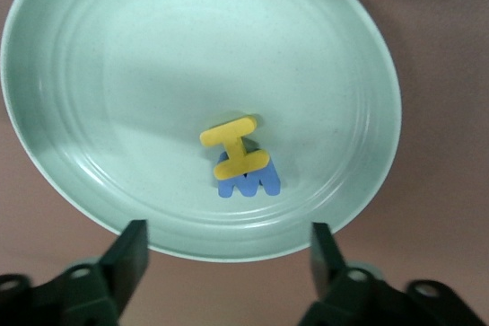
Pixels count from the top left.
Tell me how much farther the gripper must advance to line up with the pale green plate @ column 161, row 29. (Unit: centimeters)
1.9 cm
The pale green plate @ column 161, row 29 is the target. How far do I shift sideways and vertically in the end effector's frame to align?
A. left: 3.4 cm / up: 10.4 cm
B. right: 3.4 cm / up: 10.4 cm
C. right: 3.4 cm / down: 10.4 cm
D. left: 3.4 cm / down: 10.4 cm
A
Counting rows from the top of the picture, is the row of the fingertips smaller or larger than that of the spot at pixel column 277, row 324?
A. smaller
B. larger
A
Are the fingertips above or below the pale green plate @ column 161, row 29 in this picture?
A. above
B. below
B
